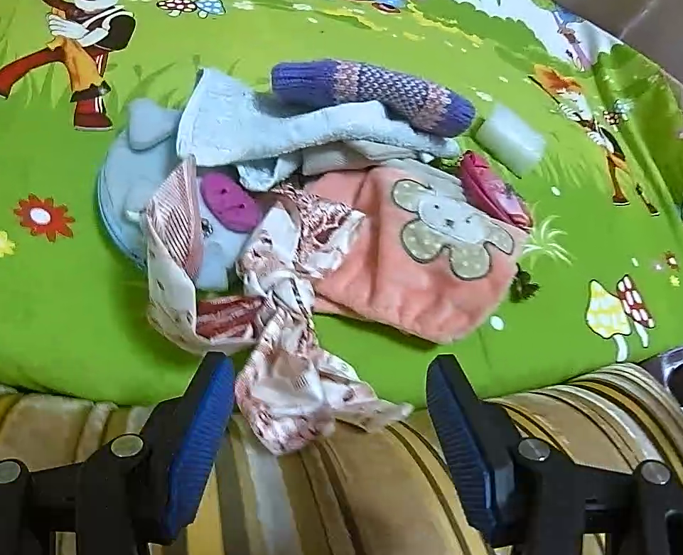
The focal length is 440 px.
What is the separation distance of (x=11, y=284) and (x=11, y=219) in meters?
0.038

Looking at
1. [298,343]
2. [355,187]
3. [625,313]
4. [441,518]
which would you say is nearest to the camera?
[441,518]

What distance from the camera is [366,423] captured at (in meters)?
0.180

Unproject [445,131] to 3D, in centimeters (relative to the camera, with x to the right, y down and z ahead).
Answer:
(6.7, -9.2, 26.2)

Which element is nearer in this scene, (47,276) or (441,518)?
(441,518)

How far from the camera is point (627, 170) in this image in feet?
1.561

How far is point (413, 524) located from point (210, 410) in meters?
0.087

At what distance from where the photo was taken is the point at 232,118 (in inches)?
8.85

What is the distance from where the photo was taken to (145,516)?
0.208 feet

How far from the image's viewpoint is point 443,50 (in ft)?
1.429

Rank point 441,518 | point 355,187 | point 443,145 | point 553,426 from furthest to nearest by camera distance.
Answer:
point 443,145 → point 355,187 → point 553,426 → point 441,518

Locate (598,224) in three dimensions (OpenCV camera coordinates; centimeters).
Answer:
(25.4, -4.8, 38.0)

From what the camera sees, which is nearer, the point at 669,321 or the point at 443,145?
the point at 443,145

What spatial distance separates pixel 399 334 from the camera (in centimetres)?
24.4

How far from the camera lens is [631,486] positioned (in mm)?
67

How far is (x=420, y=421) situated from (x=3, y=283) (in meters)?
0.211

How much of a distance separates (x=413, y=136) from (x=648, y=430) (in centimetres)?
23.0

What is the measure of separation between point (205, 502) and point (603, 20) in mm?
908

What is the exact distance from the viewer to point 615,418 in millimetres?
204

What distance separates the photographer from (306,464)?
0.496ft

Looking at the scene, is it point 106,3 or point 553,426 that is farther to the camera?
point 106,3

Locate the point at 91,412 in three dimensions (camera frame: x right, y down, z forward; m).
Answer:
(-0.101, 0.057, 0.153)

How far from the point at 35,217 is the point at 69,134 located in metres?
0.067
